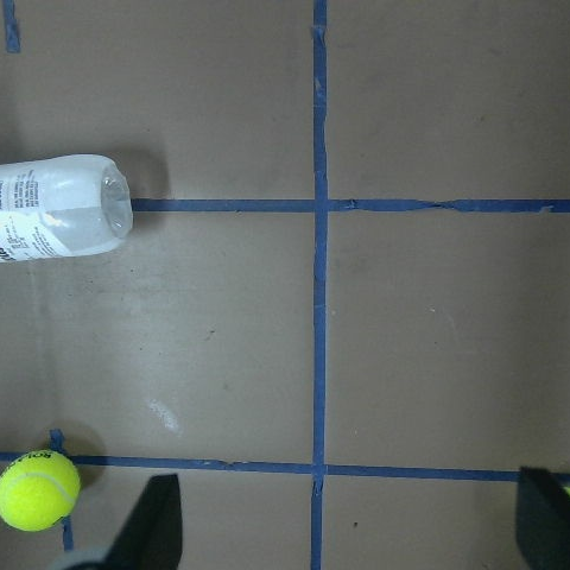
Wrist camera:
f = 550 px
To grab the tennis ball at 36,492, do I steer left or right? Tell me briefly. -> Left, no doubt.
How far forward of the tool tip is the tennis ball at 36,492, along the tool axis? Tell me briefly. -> Still 288 mm.
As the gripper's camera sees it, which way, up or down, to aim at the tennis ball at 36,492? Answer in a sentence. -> Nudge it down.
